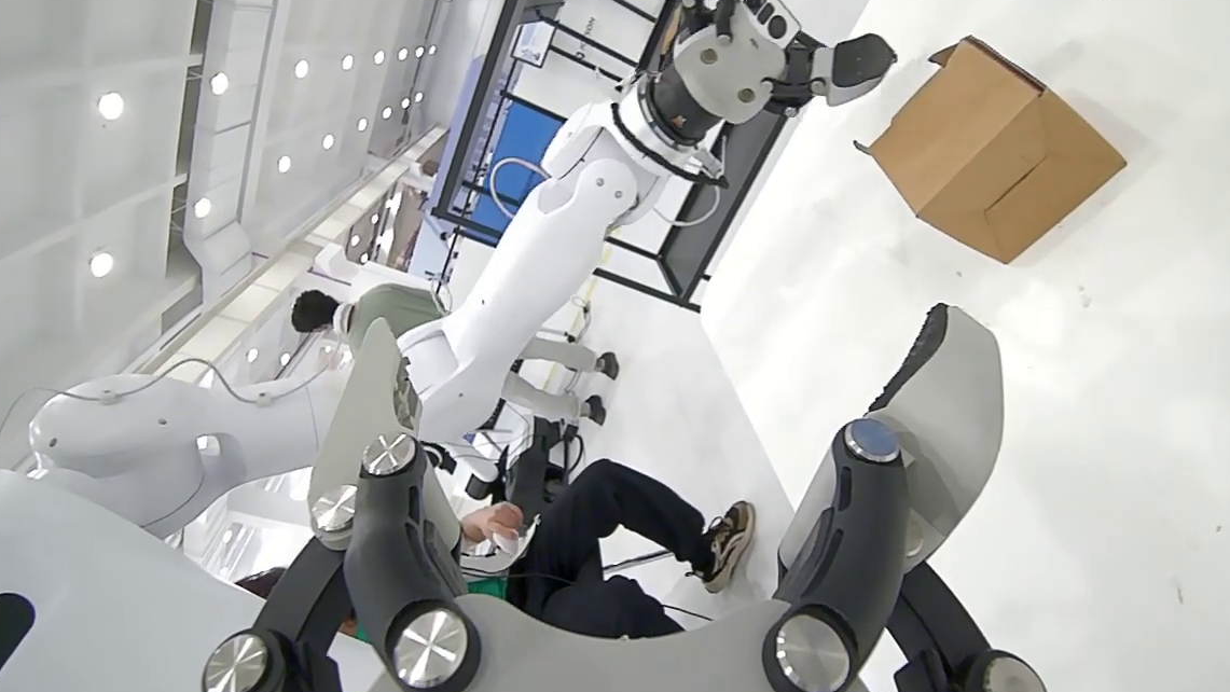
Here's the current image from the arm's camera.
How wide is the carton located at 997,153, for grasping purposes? 0.116 metres
